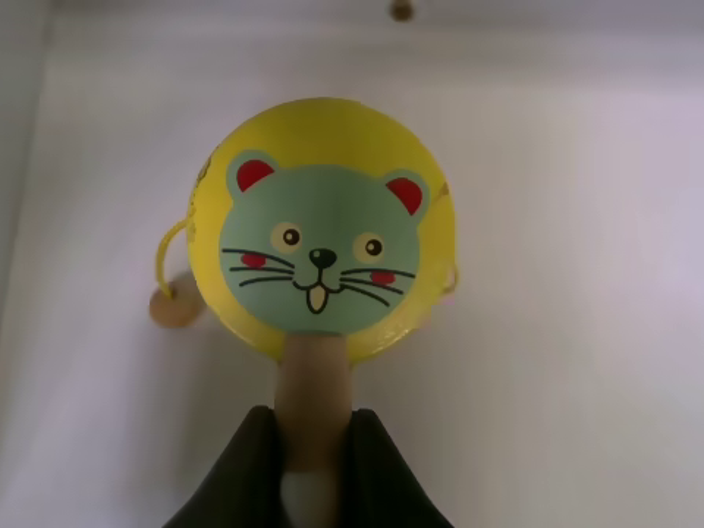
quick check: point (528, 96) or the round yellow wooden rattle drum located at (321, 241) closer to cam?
the round yellow wooden rattle drum located at (321, 241)
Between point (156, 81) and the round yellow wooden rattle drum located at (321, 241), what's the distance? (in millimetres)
~85 millimetres
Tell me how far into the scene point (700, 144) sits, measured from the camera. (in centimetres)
~16.3 centimetres
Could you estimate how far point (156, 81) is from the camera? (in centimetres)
~14.2 centimetres
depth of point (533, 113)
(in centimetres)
~15.7 centimetres
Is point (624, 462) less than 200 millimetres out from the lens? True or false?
true
